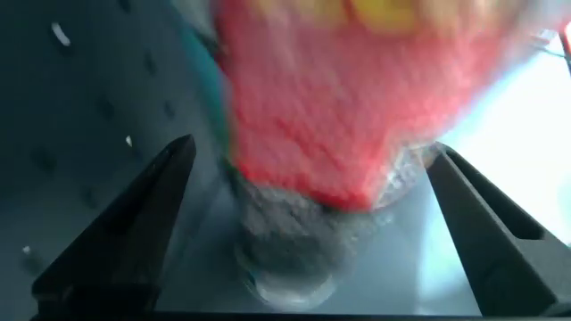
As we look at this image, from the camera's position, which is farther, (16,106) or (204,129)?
(204,129)

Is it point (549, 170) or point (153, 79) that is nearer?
point (153, 79)

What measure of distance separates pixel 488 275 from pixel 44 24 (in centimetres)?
14.0

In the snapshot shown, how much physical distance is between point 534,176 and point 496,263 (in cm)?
22.6

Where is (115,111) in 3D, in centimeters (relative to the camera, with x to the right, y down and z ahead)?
(-6.3, -2.0, 10.7)

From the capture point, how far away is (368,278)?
185mm

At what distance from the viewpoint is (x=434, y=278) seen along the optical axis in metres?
0.19

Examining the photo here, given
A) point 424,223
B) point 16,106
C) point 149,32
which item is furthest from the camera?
point 424,223

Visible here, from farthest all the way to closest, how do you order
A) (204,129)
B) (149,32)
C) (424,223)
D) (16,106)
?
(424,223) → (204,129) → (149,32) → (16,106)

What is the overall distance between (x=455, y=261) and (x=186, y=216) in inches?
7.17

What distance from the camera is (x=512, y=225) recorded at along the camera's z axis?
0.08 m

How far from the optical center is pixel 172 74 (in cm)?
13.0

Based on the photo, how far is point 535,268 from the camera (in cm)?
7.0

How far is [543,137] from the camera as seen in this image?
0.910 ft

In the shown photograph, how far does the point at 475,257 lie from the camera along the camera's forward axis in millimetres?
91

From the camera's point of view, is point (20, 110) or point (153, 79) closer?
point (20, 110)

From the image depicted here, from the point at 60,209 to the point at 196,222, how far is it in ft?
0.33

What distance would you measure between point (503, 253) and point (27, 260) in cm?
14.3

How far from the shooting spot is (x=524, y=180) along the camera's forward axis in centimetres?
24.4

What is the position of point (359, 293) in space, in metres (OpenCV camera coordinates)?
(0.044, 0.078, 0.179)

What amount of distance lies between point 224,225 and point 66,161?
0.374 feet

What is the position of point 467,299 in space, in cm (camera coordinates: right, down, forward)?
(11.4, 8.4, 18.3)

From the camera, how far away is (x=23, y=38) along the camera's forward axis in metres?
0.07
